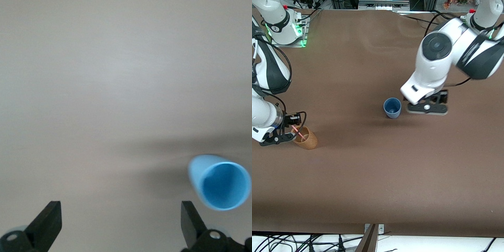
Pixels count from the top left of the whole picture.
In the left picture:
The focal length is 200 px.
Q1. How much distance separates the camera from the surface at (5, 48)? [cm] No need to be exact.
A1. 43 cm

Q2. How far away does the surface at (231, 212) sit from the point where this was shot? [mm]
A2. 410 mm

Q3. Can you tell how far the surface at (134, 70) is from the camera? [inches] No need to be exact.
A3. 16 in

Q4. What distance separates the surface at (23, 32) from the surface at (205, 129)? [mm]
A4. 410 mm

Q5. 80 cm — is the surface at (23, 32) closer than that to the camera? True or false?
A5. true

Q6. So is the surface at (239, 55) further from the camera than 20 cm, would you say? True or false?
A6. true

